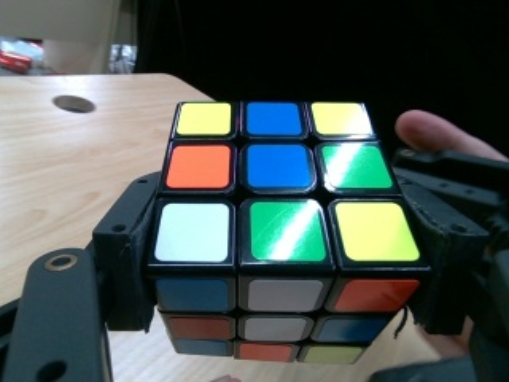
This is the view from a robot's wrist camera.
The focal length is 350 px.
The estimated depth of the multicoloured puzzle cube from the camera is 0.075m.
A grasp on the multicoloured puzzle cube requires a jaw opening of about 0.061m.
